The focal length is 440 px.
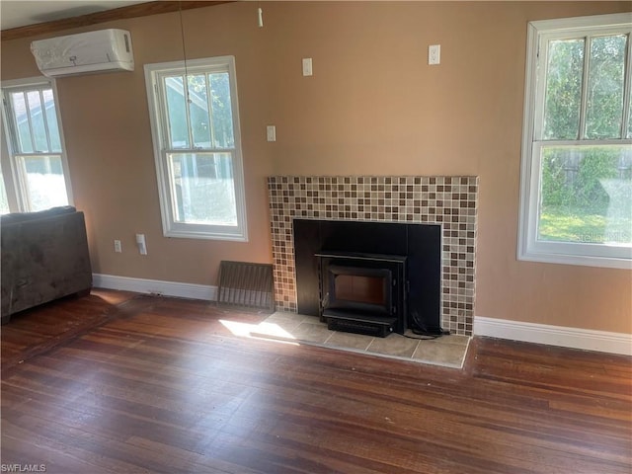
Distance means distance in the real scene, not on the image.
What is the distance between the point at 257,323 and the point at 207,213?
1135 millimetres

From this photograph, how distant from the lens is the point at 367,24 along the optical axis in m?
3.00

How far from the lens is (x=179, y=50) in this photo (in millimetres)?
3629

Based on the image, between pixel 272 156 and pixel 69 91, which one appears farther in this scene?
pixel 69 91

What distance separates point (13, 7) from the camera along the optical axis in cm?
356

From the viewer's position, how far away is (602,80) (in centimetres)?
259

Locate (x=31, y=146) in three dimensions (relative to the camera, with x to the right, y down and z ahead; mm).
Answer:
(-2975, -944, 4609)

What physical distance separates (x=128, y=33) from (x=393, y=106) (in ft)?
7.89

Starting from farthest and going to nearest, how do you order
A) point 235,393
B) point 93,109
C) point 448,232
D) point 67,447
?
point 93,109, point 448,232, point 235,393, point 67,447

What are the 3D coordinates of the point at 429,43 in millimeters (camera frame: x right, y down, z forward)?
(736, -1257, 2873)

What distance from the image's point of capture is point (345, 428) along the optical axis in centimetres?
217

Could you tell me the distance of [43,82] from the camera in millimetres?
4289

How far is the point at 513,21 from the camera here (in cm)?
266

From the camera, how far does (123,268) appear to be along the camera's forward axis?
4.42m

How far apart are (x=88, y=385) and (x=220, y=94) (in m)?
2.35

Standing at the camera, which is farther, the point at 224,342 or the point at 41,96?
the point at 41,96

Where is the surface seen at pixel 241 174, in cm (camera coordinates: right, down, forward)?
(-62, -52, 365)

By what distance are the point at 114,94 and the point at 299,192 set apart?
2.03m

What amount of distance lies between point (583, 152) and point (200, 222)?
3.01 metres

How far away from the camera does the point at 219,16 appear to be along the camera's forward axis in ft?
11.3

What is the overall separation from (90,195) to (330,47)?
2.80 metres

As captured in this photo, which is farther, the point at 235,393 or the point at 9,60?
the point at 9,60

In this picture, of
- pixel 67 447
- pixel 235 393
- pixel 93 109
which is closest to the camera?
pixel 67 447
